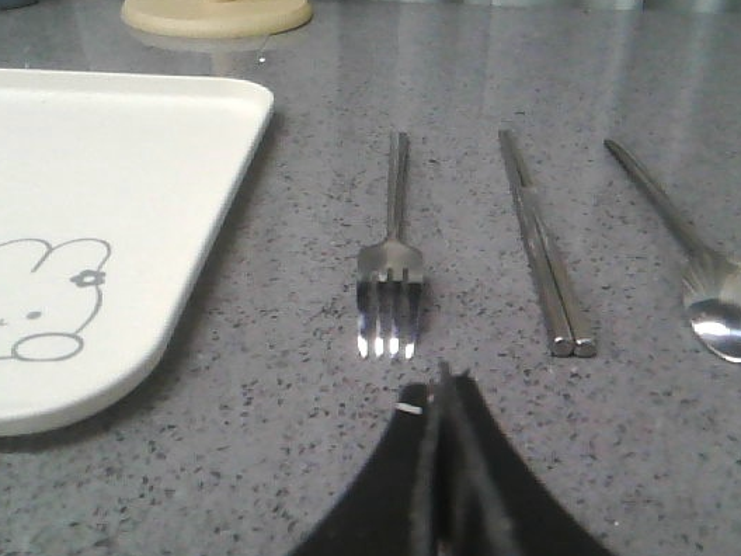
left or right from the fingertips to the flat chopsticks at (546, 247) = Right
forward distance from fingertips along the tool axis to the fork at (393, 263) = 12.9 cm
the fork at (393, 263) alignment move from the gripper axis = 1.7 cm to the left; 2.1 cm down
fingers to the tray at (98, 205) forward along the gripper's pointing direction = 18.2 cm
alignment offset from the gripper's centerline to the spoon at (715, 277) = 10.5 cm to the right; 3.4 cm down
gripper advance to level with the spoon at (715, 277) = 14.7 cm
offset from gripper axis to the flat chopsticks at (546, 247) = 4.2 cm to the right; 2.6 cm down
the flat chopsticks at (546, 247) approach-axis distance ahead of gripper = 15.8 cm
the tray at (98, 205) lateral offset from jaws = 14.4 cm to the left
